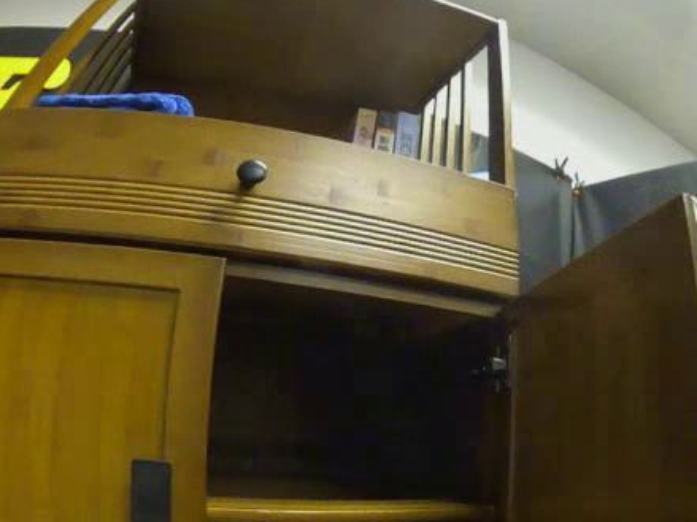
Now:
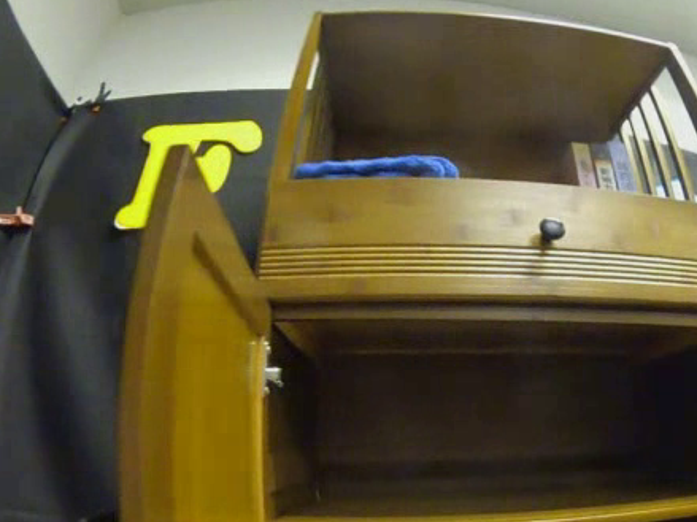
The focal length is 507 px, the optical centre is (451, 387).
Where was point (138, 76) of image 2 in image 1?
[6, 9]
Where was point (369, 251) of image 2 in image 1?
[54, 183]
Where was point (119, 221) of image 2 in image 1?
out of view
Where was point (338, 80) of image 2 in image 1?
[145, 19]
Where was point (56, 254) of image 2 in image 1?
out of view
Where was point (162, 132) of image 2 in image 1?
out of view
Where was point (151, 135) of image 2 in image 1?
out of view
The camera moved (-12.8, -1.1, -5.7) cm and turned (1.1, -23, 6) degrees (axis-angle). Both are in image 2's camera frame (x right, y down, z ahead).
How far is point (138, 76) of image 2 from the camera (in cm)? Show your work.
Match in image 1: (6, 9)
Lens distortion: too large to triangulate
Estimated depth ≈ 96.6 cm
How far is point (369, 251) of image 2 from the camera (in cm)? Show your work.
Match in image 1: (54, 183)
Lens distortion: too large to triangulate
Estimated depth ≈ 46.3 cm
